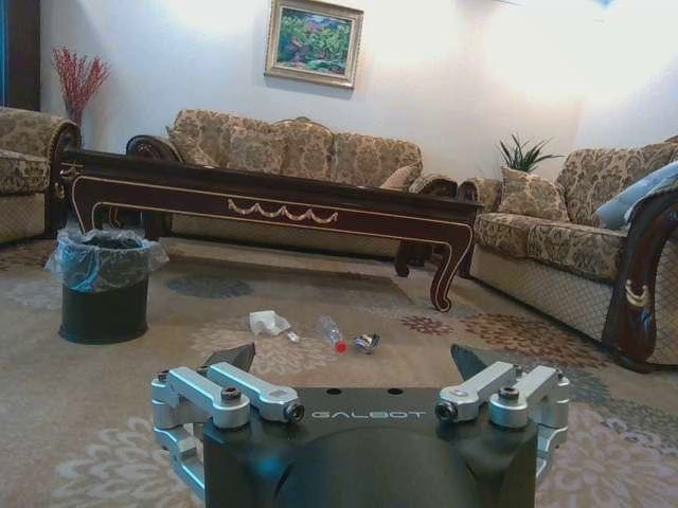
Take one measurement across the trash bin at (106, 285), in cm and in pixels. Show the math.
Actual size ~ 31.4 cm
Edge pixels: (106, 231), (106, 343)
Size in pixels = 343 - 231 = 112 px
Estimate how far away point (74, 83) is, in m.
3.262
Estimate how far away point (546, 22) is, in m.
3.743
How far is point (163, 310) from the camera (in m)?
1.435
